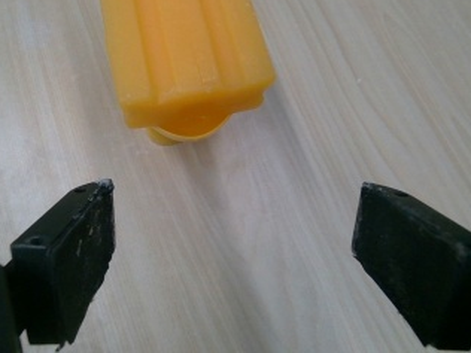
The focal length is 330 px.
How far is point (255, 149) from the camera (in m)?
0.228
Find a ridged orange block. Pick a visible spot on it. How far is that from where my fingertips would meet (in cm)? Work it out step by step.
Where the fingertips would meet: at (227, 192), depth ≈ 11.2 cm
Ridged orange block: at (193, 69), depth ≈ 14.2 cm
Forward = object depth - fingertip depth = 14.2 - 11.2 = 3.0 cm
Right of the fingertips ≈ -1.3 cm
Down from the fingertips ≈ -5.2 cm
Straight-line distance = √(forward² + right² + down²) = √(3.0² + (-1.3)² + (-5.2)²) = 6.1 cm
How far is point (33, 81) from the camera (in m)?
0.229
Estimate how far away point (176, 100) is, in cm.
14.2
